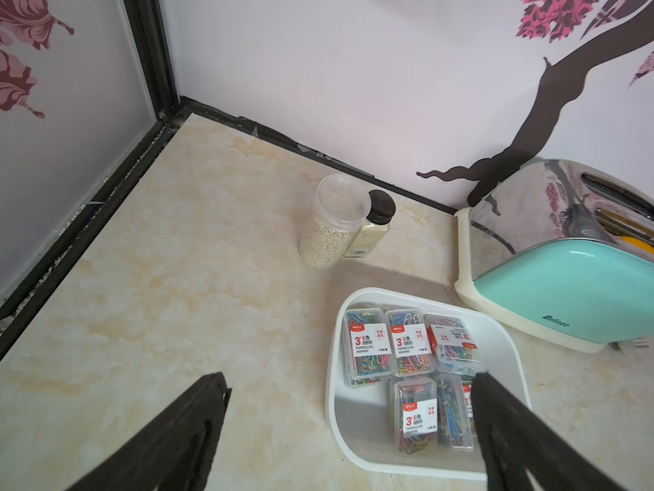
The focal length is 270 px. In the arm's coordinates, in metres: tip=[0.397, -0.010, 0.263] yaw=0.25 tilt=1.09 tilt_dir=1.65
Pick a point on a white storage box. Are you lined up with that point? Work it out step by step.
White storage box: pixel (357, 408)
Going straight down, the gripper lands at: (272, 420)
Error right in the image ≈ 0.095 m
Error up in the image ≈ 0.012 m
Image right, in the arm's axes = (cos(yaw), sin(yaw)) = (cos(0.25), sin(0.25)) = (0.969, 0.247)
Image up, in the arm's axes = (-sin(yaw), cos(yaw)) = (-0.247, 0.969)
Move = error right · image right + error up · image up = 0.095 · (0.969, 0.247) + 0.012 · (-0.247, 0.969) = (0.089, 0.035) m
Target = tip + move = (0.397, -0.010) + (0.089, 0.035) = (0.486, 0.025) m
Distance to move = √(0.089² + 0.035²) = 0.096 m
Lined up (within 0.02 m)? 0.096 ≥ 0.02, so no
